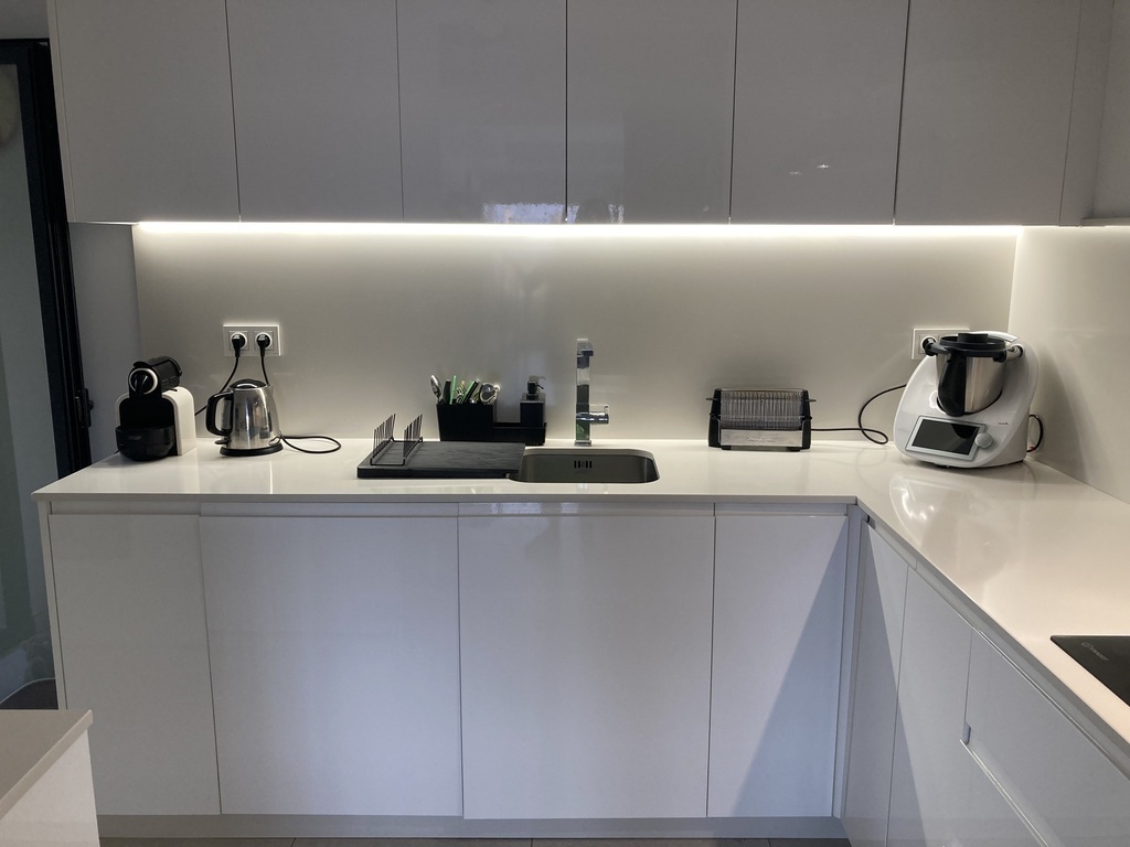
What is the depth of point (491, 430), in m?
2.57
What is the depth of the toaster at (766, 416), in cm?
256.1
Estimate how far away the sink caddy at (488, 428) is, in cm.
261.8
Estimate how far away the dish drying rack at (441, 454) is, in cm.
235.9
